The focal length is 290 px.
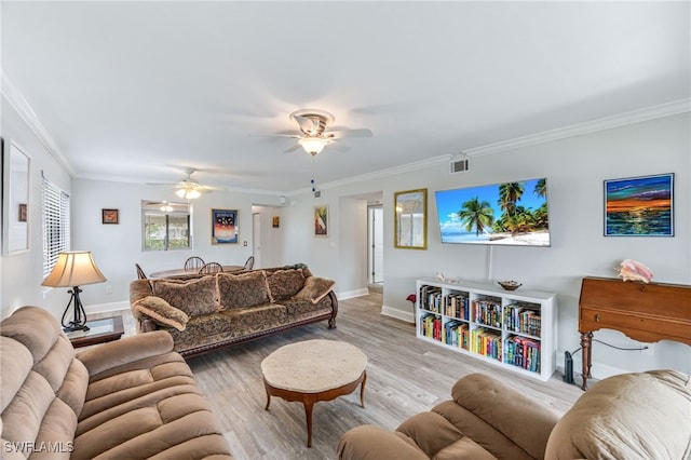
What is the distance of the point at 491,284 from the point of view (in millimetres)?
3623

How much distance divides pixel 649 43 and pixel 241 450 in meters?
3.49

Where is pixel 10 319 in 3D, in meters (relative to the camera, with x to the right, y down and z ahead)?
(-1.81, 0.48, 1.60)

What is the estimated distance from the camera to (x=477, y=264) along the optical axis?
12.4 feet

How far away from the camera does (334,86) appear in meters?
2.10

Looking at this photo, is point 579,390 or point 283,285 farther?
point 283,285

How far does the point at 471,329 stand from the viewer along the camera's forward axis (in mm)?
3436

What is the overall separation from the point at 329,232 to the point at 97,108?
14.0 ft

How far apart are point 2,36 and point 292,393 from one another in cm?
261

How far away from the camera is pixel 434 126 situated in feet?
9.63

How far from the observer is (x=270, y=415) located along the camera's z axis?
7.60 ft

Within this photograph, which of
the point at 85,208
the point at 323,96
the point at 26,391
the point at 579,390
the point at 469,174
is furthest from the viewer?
the point at 85,208

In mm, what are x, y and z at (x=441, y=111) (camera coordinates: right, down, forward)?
(834, -1031, 2572)

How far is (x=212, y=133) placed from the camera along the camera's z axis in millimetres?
3051

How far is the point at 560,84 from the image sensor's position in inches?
83.2

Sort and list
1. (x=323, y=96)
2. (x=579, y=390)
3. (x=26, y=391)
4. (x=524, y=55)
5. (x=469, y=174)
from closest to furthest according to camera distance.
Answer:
(x=26, y=391) → (x=524, y=55) → (x=323, y=96) → (x=579, y=390) → (x=469, y=174)

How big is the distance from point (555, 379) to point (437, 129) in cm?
272

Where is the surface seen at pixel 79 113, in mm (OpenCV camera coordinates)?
(-2308, -1006, 2557)

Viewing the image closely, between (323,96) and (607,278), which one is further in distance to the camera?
(607,278)

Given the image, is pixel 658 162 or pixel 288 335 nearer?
pixel 658 162

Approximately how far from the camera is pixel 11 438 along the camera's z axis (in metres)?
1.02

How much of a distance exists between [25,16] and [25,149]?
161 cm

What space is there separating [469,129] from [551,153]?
3.17 feet
